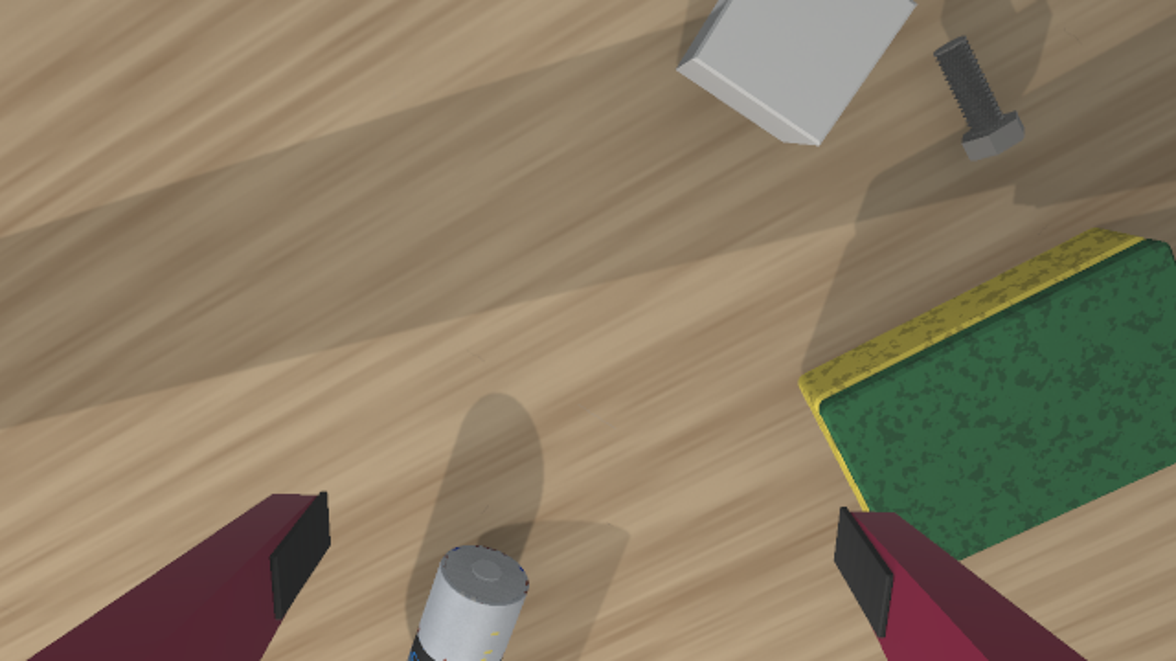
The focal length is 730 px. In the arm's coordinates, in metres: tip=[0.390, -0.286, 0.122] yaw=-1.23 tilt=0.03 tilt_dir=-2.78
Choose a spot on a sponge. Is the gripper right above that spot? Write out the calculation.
Sponge: at (1013, 395)
Spot straight below the gripper: (588, 337)
Gap right in the image ≈ 0.104 m
Gap up in the image ≈ -0.004 m
Image right, in the arm's axes = (cos(yaw), sin(yaw)) = (cos(-1.23), sin(-1.23)) = (0.334, -0.942)
Image up, in the arm's axes = (-sin(yaw), cos(yaw)) = (0.942, 0.334)
Move = gap right × image right + gap up × image up = 0.104 × (0.334, -0.942) + (-0.004) × (0.942, 0.334) = (0.031, -0.099) m
Goal = tip + move = (0.390, -0.286) + (0.031, -0.099) = (0.421, -0.385) m
Distance to move = √(0.031² + (-0.099)²) = 0.104 m
Lined up (within 0.02 m)? 0.104 ≥ 0.02, so no
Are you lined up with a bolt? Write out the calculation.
Bolt: at (978, 103)
Spot straight below the gripper: (588, 337)
Gap right in the image ≈ 0.091 m
Gap up in the image ≈ 0.063 m
Image right, in the arm's axes = (cos(yaw), sin(yaw)) = (cos(-1.23), sin(-1.23)) = (0.334, -0.942)
Image up, in the arm's axes = (-sin(yaw), cos(yaw)) = (0.942, 0.334)
Move = gap right × image right + gap up × image up = 0.091 × (0.334, -0.942) + 0.063 × (0.942, 0.334) = (0.090, -0.065) m
Goal = tip + move = (0.390, -0.286) + (0.090, -0.065) = (0.480, -0.351) m
Distance to move = √(0.090² + (-0.065)²) = 0.111 m
Lined up (within 0.02 m)? 0.111 ≥ 0.02, so no
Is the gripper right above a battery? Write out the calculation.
Battery: at (471, 606)
Spot straight below the gripper: (588, 337)
Gap right in the image ≈ -0.029 m
Gap up in the image ≈ -0.068 m
Image right, in the arm's axes = (cos(yaw), sin(yaw)) = (cos(-1.23), sin(-1.23)) = (0.334, -0.942)
Image up, in the arm's axes = (-sin(yaw), cos(yaw)) = (0.942, 0.334)
Move = gap right × image right + gap up × image up = -0.029 × (0.334, -0.942) + (-0.068) × (0.942, 0.334) = (-0.074, 0.005) m
Goal = tip + move = (0.390, -0.286) + (-0.074, 0.005) = (0.316, -0.281) m
Distance to move = √((-0.074)² + 0.005²) = 0.074 m
Lined up (within 0.02 m)? 0.074 ≥ 0.02, so no
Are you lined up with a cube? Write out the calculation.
Cube: at (792, 59)
Spot straight below the gripper: (588, 337)
Gap right in the image ≈ 0.041 m
Gap up in the image ≈ 0.070 m
Image right, in the arm's axes = (cos(yaw), sin(yaw)) = (cos(-1.23), sin(-1.23)) = (0.334, -0.942)
Image up, in the arm's axes = (-sin(yaw), cos(yaw)) = (0.942, 0.334)
Move = gap right × image right + gap up × image up = 0.041 × (0.334, -0.942) + 0.070 × (0.942, 0.334) = (0.080, -0.015) m
Goal = tip + move = (0.390, -0.286) + (0.080, -0.015) = (0.470, -0.301) m
Distance to move = √(0.080² + (-0.015)²) = 0.081 m
Lined up (within 0.02 m)? 0.081 ≥ 0.02, so no
